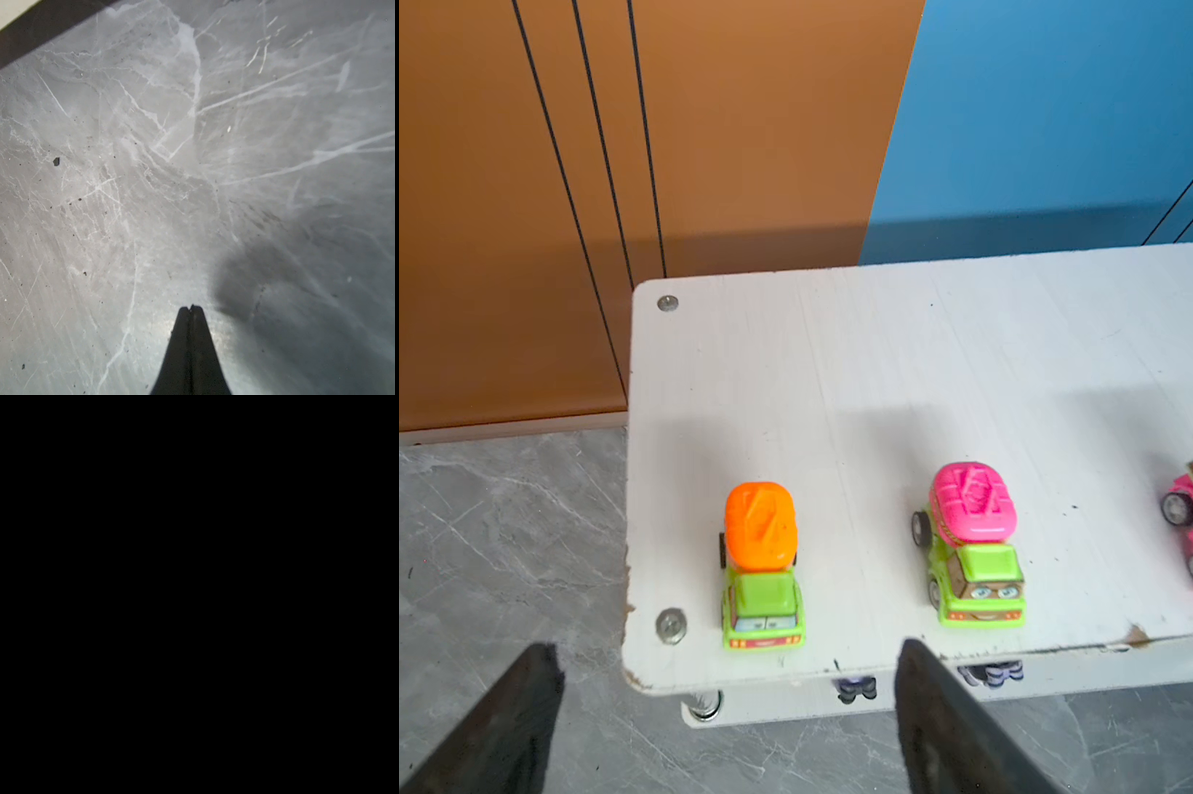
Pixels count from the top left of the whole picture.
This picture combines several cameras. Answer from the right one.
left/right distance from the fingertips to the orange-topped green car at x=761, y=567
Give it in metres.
My estimate is 0.014 metres right.
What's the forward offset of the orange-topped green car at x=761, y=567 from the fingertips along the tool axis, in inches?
2.5 inches from the fingertips.
